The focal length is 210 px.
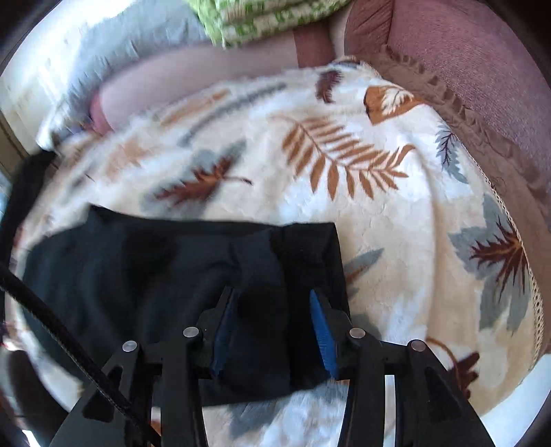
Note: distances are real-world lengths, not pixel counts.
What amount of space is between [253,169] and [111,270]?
0.177 m

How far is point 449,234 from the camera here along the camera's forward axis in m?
0.140

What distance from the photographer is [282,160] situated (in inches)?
8.87

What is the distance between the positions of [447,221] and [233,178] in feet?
0.747

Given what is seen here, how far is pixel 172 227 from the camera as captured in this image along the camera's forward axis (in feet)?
0.609

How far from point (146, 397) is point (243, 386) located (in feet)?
0.239

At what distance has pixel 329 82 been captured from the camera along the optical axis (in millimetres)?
328

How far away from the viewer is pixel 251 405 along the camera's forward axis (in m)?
0.109

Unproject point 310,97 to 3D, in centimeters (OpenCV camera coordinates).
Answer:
(6.4, -23.5, 29.8)

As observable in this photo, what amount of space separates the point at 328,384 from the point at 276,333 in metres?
0.052

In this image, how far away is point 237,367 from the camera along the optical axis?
0.108m

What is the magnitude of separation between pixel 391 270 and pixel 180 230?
0.180 meters

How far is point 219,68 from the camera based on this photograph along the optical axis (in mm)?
414

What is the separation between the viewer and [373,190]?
7.20 inches

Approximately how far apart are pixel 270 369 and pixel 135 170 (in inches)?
13.73

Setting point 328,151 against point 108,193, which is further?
point 108,193

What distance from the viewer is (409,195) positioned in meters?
0.168

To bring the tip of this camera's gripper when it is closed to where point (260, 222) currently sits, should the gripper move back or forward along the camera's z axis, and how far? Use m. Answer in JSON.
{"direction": "forward", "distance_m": 0.061}

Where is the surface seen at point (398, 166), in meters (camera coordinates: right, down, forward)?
(0.137, -0.076, 0.191)

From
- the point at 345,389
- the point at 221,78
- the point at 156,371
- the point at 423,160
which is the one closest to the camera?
the point at 156,371

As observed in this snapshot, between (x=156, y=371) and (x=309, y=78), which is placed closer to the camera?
(x=156, y=371)

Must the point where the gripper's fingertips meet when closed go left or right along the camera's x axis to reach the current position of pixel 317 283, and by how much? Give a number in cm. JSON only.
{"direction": "right", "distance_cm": 2.8}

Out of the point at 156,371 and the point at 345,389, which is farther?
the point at 345,389

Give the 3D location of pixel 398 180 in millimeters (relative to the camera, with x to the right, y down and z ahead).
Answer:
(129, -57, 183)

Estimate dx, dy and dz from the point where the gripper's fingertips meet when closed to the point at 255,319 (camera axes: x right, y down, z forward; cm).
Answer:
(-1.1, 1.3, -1.0)

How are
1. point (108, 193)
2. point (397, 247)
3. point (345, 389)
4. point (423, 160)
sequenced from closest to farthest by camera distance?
point (345, 389), point (397, 247), point (423, 160), point (108, 193)

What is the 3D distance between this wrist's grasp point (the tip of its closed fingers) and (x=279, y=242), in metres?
0.037
